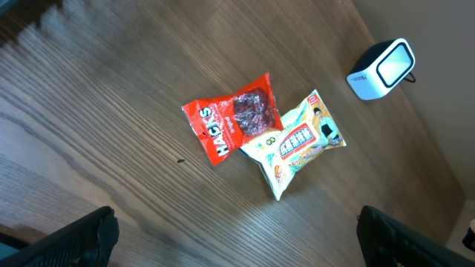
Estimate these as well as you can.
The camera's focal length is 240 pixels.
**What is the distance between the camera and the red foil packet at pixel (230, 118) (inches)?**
Approximately 16.1 inches.

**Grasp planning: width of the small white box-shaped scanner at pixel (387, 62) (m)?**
Approximately 0.101 meters.

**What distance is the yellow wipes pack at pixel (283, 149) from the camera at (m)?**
Approximately 0.469 meters.

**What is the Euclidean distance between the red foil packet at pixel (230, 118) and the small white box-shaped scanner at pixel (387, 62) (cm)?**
Approximately 37.7 centimeters.

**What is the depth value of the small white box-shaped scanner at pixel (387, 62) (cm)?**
Approximately 51.9 centimeters.

